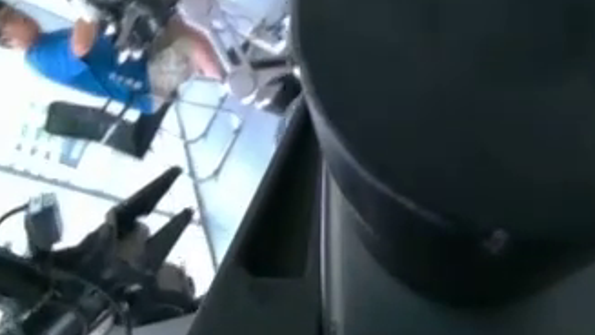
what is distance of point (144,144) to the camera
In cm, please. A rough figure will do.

313 centimeters

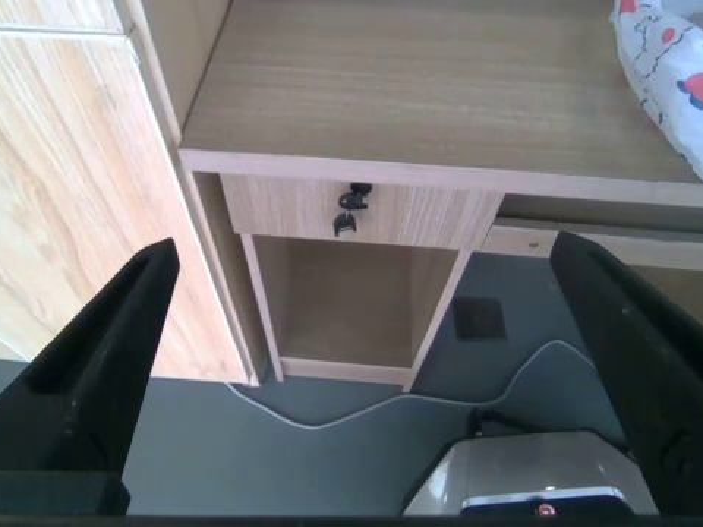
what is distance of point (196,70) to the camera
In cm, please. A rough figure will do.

48 centimeters

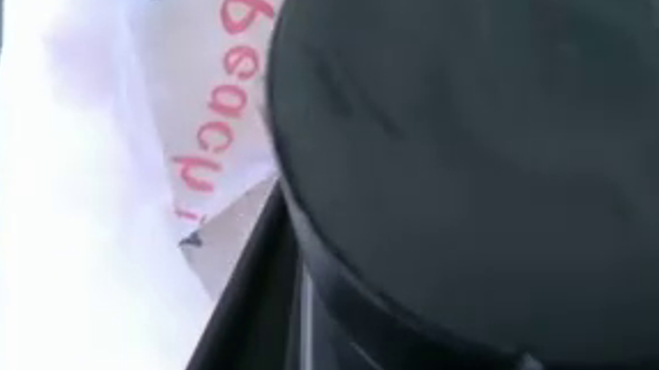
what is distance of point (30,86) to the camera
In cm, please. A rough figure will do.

19 centimeters

